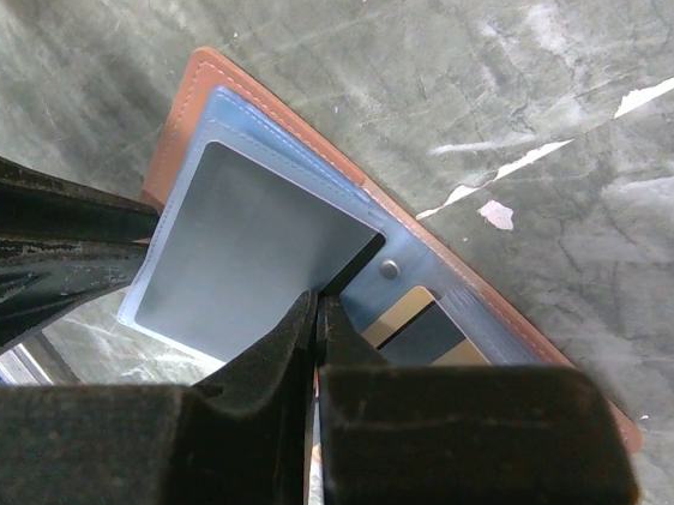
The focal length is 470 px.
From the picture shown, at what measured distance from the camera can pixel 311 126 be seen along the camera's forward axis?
5.11 inches

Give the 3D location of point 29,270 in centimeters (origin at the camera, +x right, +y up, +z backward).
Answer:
(-8.3, -0.5, -12.6)

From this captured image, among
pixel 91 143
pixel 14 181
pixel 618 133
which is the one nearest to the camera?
pixel 618 133

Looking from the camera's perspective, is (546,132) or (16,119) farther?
(16,119)

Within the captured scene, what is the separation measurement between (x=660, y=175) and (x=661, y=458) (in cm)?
8.0

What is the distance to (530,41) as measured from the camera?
0.320ft

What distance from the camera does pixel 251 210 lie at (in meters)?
0.142

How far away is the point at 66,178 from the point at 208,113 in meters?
0.089

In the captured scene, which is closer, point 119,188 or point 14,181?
point 14,181

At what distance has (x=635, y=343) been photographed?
0.116 metres

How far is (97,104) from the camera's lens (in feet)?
0.539

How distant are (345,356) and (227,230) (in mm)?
73

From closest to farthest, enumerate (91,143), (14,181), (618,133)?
(618,133) < (14,181) < (91,143)

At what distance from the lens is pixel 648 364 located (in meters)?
0.117

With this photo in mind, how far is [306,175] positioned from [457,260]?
1.87 inches

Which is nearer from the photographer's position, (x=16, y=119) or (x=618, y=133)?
(x=618, y=133)

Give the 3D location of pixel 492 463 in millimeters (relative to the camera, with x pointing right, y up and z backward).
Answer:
(10, -13, -30)

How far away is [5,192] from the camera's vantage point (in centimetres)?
12.0

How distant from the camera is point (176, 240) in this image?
6.27 inches

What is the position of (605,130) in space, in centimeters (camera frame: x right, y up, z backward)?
(5.7, 2.6, -9.9)

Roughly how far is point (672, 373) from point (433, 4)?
10.5 cm

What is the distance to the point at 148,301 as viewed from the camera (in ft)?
0.577

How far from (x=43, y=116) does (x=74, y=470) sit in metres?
0.191
